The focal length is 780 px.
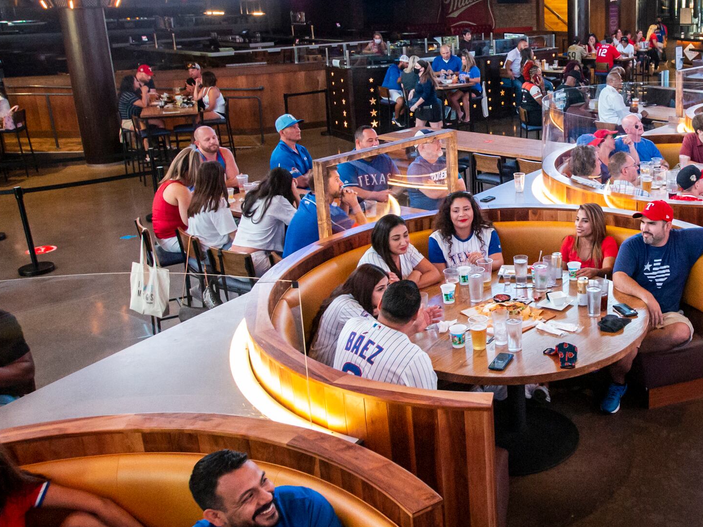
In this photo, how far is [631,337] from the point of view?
3711 millimetres

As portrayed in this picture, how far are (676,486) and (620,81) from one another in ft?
22.8

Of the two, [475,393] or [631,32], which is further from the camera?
[631,32]

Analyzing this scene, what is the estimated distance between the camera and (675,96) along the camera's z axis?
10080 mm

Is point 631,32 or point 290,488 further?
point 631,32

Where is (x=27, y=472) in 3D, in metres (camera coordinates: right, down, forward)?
(-1.13, 0.74, 2.95)

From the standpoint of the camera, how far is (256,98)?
1448cm

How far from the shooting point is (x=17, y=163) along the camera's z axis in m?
9.72

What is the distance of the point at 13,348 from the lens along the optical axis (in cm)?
413

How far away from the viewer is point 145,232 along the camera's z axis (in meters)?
5.74

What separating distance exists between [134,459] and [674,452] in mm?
2835

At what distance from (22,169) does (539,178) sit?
357 inches

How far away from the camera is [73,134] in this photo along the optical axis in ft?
47.8

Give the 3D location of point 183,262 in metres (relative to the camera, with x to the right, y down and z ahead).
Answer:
(-1.37, -0.02, 6.72)

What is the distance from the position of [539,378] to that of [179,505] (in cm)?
158

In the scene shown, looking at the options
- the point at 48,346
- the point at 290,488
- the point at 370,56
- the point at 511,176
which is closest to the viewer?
the point at 290,488

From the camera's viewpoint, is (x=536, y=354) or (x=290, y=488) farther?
(x=536, y=354)

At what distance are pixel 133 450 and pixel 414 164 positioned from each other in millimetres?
3579

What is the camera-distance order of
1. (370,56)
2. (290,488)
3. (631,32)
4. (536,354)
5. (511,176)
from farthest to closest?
1. (631,32)
2. (370,56)
3. (511,176)
4. (536,354)
5. (290,488)

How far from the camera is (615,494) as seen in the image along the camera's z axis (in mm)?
3876

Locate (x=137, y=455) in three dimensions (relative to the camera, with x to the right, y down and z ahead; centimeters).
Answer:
(-78, 71, 304)

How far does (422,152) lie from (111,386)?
2.94 m

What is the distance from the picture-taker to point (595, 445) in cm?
431
